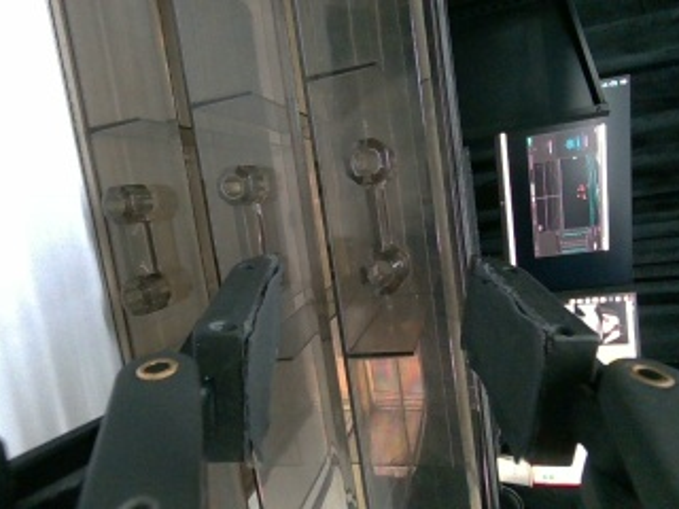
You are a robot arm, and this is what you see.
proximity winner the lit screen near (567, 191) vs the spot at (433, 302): the spot at (433, 302)
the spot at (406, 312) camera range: 97 mm
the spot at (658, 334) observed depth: 1664 mm
